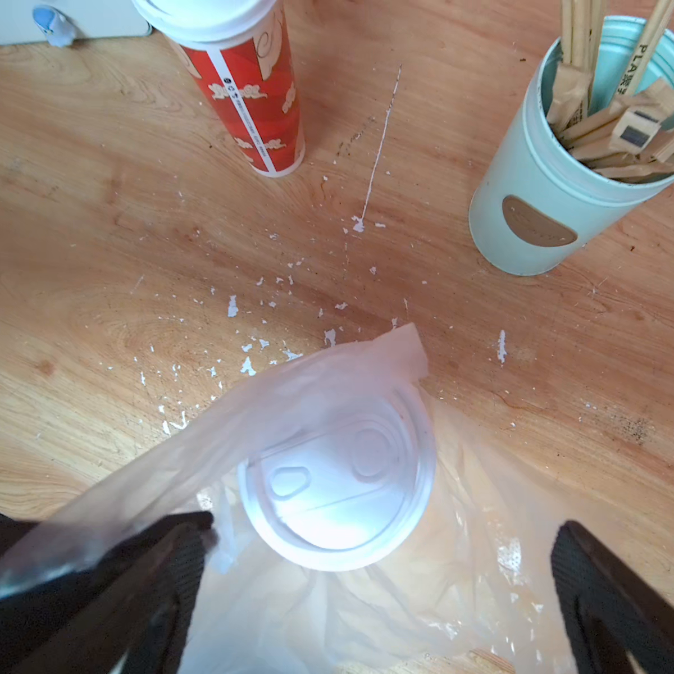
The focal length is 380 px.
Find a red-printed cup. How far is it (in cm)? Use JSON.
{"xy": [231, 43], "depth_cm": 22.3}
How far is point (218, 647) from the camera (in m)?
0.300
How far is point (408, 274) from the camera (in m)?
0.364
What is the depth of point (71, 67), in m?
0.395
